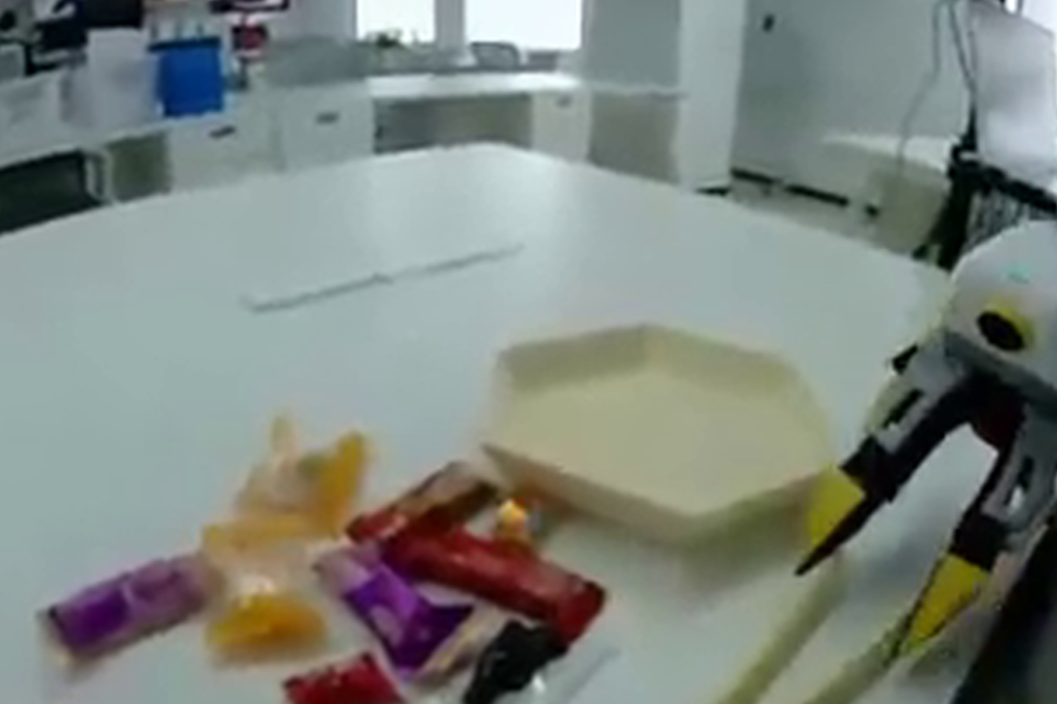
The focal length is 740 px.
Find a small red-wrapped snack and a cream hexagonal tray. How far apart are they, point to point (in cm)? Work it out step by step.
Small red-wrapped snack: pixel (502, 572), depth ≈ 31.1 cm
Cream hexagonal tray: pixel (673, 432), depth ≈ 44.0 cm
Difference across the image ≈ 11.4 cm
Depth difference = 44.0 − 31.1 = 12.9 cm
Total distance = √(difference across the image² + depth difference²) = √(11.4² + 12.9²) = 17.2 cm
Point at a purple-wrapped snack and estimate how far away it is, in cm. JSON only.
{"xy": [141, 604], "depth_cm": 27.6}
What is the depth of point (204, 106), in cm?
224.7
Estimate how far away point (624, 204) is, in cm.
99.7
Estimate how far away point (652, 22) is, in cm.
402.9
